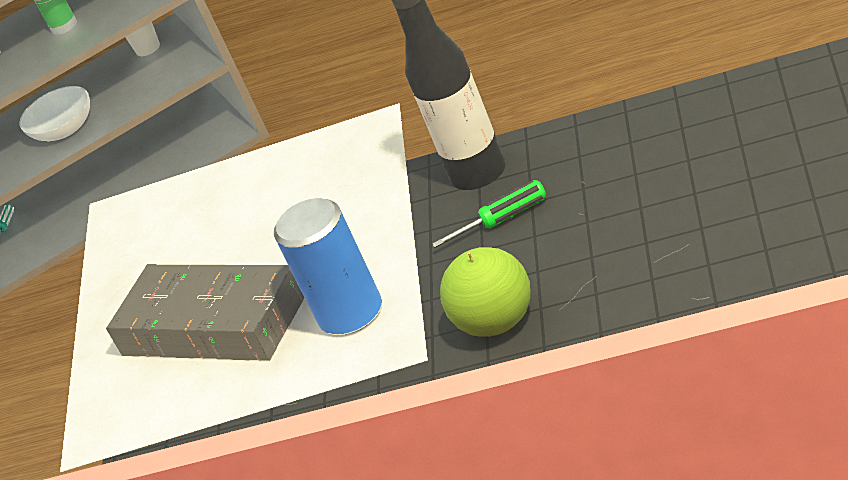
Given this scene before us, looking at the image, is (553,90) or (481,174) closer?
(481,174)

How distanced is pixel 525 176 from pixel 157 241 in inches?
16.10

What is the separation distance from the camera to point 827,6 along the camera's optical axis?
10.733 feet

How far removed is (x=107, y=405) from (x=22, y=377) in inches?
56.32

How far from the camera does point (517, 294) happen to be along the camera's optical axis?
170.6 cm

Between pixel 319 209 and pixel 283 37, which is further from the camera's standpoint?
pixel 283 37

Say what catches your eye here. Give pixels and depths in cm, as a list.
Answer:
- screwdriver (504, 208): 185.2 cm
- box (206, 312): 184.7 cm

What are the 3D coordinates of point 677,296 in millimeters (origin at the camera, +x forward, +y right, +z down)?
(1705, 225, 50)

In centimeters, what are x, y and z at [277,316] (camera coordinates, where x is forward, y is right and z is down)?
(183.5, -14.0, 7.3)

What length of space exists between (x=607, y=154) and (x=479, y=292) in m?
0.270

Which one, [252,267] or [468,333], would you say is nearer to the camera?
[468,333]

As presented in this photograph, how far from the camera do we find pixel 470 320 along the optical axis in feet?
5.601

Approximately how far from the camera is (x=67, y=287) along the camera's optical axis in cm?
339.0

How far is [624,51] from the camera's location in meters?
3.370

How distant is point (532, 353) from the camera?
5.615 feet

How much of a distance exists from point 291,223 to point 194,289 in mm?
167

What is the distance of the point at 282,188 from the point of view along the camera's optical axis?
2033 mm

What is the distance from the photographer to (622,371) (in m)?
1.193
